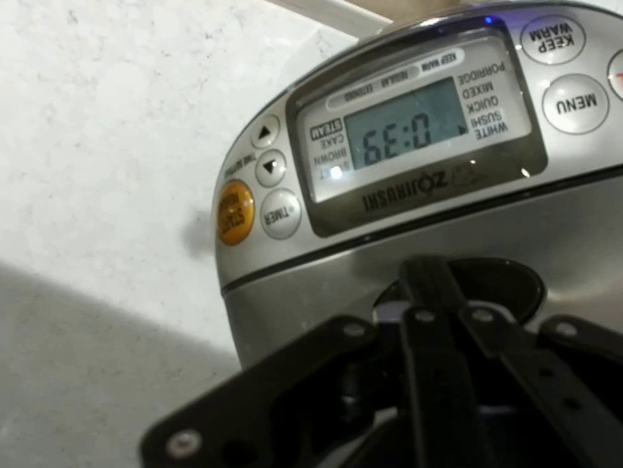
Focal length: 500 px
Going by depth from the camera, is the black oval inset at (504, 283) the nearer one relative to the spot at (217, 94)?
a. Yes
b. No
a.
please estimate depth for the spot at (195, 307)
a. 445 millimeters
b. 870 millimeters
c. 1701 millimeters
a.
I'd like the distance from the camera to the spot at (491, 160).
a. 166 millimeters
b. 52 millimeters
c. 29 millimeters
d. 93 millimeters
a.
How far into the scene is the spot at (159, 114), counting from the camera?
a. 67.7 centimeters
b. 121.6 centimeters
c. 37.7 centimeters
c.
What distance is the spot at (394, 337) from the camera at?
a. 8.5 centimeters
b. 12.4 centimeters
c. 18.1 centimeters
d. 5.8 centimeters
b.
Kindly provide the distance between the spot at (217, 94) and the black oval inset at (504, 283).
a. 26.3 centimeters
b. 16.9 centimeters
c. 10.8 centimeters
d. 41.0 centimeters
a.
